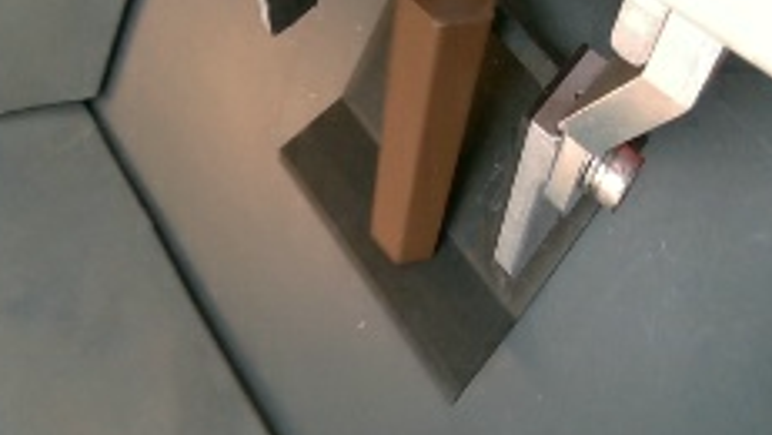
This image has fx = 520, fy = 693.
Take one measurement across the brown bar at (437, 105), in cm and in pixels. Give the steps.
True size ≈ 2.6 cm
Edges: (390, 95), (466, 111)
Size in pixels = √((466 − 390)² + (111 − 95)²) = 78 px
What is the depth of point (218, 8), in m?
0.32
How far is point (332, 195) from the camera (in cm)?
24.6
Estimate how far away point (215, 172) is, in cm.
33.2
